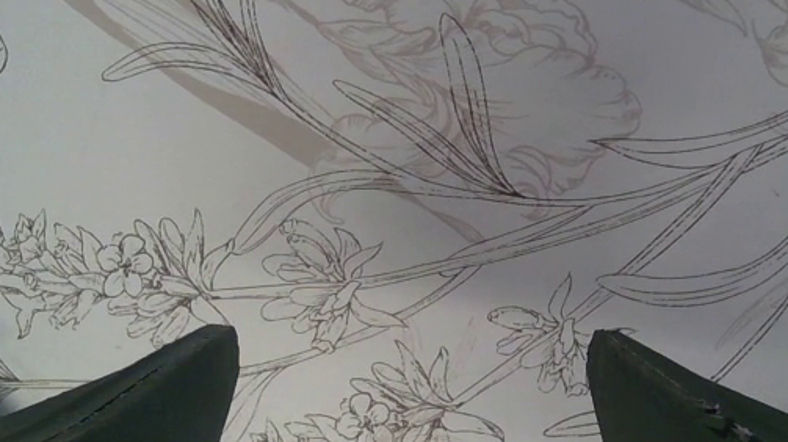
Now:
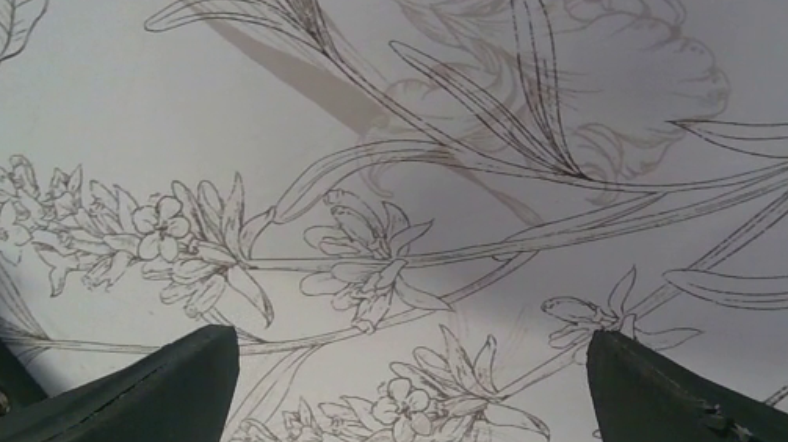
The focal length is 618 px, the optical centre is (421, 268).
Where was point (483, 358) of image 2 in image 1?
[437, 368]
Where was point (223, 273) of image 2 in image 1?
[186, 304]
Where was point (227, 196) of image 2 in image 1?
[188, 231]
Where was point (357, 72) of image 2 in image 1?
[305, 110]
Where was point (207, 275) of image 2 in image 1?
[171, 307]
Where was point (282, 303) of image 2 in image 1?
[245, 329]
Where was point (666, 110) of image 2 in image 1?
[587, 131]
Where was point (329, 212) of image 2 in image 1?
[285, 241]
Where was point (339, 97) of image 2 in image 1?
[288, 134]
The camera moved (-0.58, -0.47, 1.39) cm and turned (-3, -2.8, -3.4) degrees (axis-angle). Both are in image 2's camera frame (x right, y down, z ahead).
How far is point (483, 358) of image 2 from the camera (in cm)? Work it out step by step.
Match in image 1: (437, 368)
Lens distortion: small
With the camera's turn undone = (437, 368) rotated by (3, 2.8, 3.4) degrees = (462, 337)
Shift in x = 462 - 483 = -21 px
Pixels from centre = 462 - 421 = 41 px
Depth = (focal length * move right - pixels from centre * move ahead) / shift = (618 * (-0.58) - 41 * 1.39) / (-21) = (-358.44 - 56.99) / (-21) = -415.43 / (-21) = 19.8 cm
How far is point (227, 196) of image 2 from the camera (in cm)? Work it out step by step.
Match in image 1: (188, 231)
Lens distortion: small
With the camera's turn undone = (188, 231) rotated by (3, 2.8, 3.4) degrees = (224, 187)
Shift in y = 187 - 196 = -9 px, too small to triangulate
Estimated depth: about 20.1 cm
